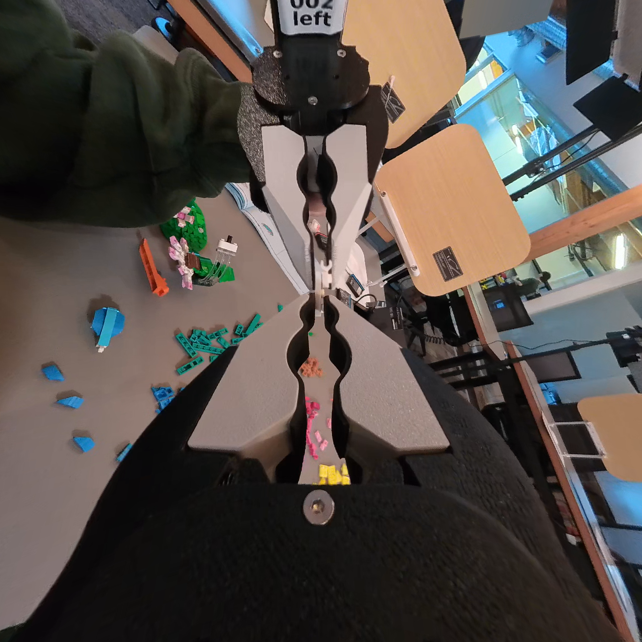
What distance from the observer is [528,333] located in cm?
349.8

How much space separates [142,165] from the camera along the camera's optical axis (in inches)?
8.81

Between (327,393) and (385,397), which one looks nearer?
(385,397)

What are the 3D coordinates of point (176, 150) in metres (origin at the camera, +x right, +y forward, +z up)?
(-0.116, 0.216, 0.137)

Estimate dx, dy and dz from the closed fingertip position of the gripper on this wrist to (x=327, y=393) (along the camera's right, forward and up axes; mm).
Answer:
(12, 335, -145)

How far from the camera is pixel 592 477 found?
281.1cm

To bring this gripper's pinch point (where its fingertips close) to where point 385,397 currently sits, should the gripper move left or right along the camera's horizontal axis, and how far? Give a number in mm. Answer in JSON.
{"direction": "right", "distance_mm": 19}

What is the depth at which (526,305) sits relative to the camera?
3550 mm

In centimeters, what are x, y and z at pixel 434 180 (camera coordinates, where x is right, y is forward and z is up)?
(25.5, 60.4, 31.6)

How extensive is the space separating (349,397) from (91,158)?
0.280 meters

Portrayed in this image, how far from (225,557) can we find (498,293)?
2909 millimetres

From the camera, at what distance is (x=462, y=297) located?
1.927 m

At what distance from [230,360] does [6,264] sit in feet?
0.945

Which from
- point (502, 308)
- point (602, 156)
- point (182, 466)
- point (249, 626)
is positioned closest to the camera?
point (249, 626)

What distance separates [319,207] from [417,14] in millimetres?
652

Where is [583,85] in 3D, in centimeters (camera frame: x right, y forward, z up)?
(380.4, 390.1, 341.6)

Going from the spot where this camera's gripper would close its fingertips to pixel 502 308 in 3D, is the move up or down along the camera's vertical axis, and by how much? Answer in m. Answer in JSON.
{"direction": "up", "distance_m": 0.100}

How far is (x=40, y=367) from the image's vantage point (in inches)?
8.94

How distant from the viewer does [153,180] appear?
0.229 metres

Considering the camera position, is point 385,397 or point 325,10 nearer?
point 385,397

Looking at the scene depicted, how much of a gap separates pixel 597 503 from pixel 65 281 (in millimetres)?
4288

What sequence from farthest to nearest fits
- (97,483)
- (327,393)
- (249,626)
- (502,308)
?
(502,308), (327,393), (97,483), (249,626)

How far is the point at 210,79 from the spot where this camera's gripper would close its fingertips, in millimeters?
215

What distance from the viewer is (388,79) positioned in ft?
1.952

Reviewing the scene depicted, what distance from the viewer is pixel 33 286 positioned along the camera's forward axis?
0.242 meters

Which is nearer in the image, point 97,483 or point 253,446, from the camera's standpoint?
point 253,446

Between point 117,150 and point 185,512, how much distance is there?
275 millimetres
